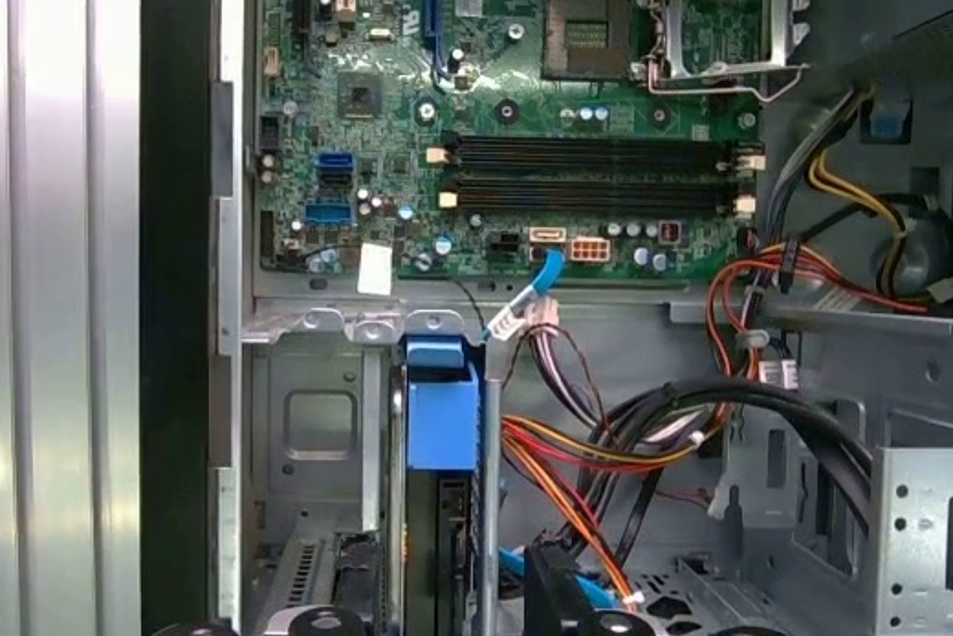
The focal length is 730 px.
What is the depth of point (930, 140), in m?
0.365
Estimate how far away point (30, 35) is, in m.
0.364
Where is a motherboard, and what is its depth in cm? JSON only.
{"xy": [466, 116], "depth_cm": 35.1}
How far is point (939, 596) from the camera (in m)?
0.216
